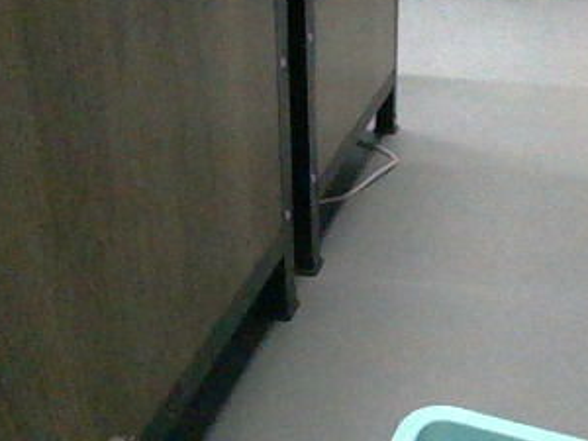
Query: How big is the depth gap between pixel x=95, y=218 and pixel x=2, y=440, in cm?
Result: 9.1 centimeters
Query: Range to pixel x=63, y=291, in cm?
Result: 55.0 centimeters
Query: What is the depth value of pixel x=271, y=179, in cm?
Result: 97.5 centimeters
Query: the depth at pixel x=183, y=61, in cm?
Result: 71.1 centimeters
Query: How far away does pixel x=114, y=171 sit from the point where this was shot, in cm?
Result: 61.0 centimeters
